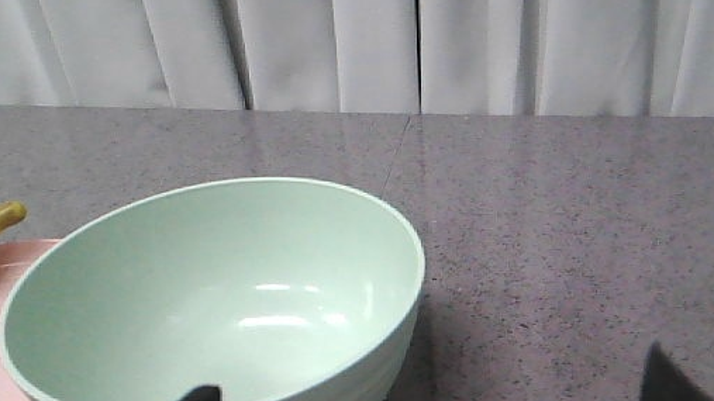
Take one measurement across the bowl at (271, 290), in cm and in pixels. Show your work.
Actual size ≈ 19.0 cm
Opposite edges: (18, 282), (403, 354)
Size in the image = √((403 - 18)² + (354 - 282)²) = 392 px
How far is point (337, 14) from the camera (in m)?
0.716
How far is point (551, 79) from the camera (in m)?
0.725
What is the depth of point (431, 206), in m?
0.588
